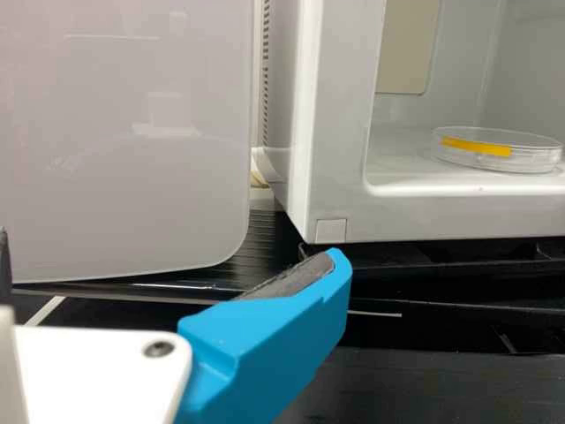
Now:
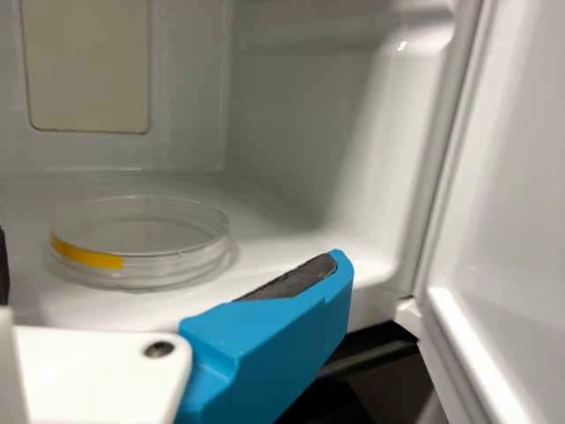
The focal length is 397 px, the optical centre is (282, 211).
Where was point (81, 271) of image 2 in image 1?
[472, 160]
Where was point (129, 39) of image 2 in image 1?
[423, 19]
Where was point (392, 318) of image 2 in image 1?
out of view
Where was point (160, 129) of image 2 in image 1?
[434, 91]
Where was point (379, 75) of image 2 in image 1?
out of view
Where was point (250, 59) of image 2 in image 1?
[524, 26]
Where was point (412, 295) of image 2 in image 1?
out of view
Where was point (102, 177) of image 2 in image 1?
[389, 129]
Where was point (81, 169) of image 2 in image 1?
[374, 123]
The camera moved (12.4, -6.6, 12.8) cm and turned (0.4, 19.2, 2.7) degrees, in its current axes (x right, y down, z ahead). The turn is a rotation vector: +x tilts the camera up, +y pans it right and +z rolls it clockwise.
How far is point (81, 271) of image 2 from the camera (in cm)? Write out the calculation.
In image 1: (472, 160)
Lens distortion: small
Without the rotation = (472, 160) rotated by (-0.4, -19.2, -2.7) degrees = (324, 162)
Parallax in x = 324 - 81 = 243 px
Pixels from centre = 324 - 282 = 42 px
Depth = (focal length · move right - pixels from centre · move ahead) / parallax = (397 · 12.4 - 42 · 12.8) / 243 = (4922.8 - 537.6) / 243 = 4385.2 / 243 = 18.0 cm
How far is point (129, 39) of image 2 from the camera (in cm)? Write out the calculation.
In image 1: (423, 19)
Lens distortion: small
Without the rotation = (423, 19) rotated by (-0.4, -19.2, -2.7) degrees = (276, 30)
Parallax in x = 276 - 129 = 147 px
Pixels from centre = 276 - 282 = -6 px
Depth = (focal length · move right - pixels from centre · move ahead) / parallax = (397 · 12.4 - (-6) · 12.8) / 147 = (4922.8 - (-76.8)) / 147 = 4999.6 / 147 = 34.0 cm
